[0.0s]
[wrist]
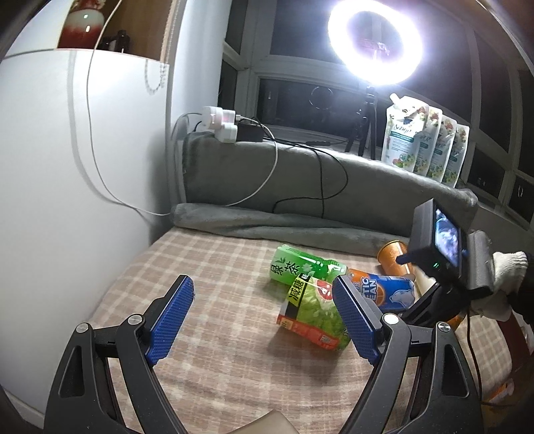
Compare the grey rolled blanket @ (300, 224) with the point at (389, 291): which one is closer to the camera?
point at (389, 291)
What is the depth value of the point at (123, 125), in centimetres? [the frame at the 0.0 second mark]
28.1
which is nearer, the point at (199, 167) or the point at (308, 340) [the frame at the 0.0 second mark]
point at (308, 340)
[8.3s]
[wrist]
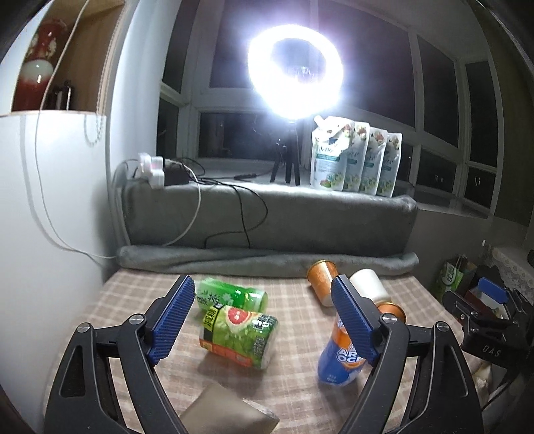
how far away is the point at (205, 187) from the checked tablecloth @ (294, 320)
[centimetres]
34.0
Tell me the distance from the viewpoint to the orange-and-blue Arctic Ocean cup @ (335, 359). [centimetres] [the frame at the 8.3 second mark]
19.3
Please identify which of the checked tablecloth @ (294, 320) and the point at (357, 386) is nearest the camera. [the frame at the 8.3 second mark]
point at (357, 386)
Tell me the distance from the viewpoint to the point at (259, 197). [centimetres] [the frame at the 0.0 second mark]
45.8
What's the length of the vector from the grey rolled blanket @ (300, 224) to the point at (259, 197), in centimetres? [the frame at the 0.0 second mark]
10.9
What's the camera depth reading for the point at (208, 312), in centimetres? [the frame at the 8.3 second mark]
25.8
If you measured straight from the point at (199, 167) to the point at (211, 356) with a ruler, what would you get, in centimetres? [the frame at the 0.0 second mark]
38.4
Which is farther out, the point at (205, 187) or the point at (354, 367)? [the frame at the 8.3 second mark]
point at (205, 187)
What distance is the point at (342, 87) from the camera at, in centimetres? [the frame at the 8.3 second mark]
103.0
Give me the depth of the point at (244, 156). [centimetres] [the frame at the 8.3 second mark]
120.0
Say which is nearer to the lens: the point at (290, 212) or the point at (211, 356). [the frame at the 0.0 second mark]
point at (211, 356)
